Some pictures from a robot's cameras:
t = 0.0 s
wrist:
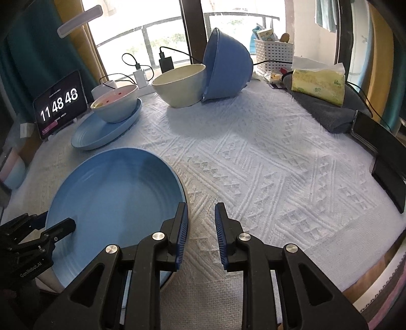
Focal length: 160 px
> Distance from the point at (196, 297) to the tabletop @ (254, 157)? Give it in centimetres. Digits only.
17.1
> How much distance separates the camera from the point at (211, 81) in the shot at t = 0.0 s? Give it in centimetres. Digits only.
23.0
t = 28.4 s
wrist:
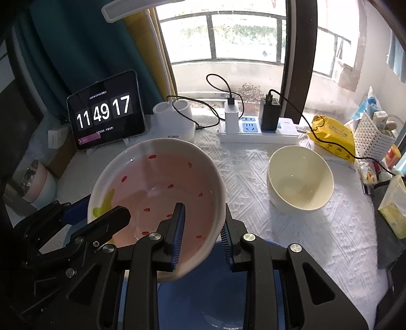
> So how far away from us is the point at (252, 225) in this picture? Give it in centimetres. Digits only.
22.9
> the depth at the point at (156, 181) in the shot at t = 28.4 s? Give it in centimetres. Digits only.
15.9
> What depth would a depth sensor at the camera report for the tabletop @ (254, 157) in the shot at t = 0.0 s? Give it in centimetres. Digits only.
19.2
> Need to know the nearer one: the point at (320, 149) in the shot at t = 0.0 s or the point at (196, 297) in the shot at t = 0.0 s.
point at (196, 297) in the shot at t = 0.0 s
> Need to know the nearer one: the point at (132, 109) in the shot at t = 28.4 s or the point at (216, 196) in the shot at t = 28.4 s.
point at (216, 196) in the shot at t = 28.4 s
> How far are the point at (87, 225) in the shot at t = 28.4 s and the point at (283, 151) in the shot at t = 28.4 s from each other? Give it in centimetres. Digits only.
27.6
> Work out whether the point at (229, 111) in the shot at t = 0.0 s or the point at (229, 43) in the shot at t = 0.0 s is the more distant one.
point at (229, 111) in the shot at t = 0.0 s
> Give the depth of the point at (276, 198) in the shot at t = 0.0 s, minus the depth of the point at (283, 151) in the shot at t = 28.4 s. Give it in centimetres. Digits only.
-8.6
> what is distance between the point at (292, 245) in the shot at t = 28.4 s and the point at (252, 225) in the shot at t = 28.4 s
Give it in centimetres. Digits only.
17.5
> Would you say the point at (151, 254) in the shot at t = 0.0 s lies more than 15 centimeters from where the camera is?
no
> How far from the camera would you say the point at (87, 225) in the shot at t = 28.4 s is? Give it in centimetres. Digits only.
8.6
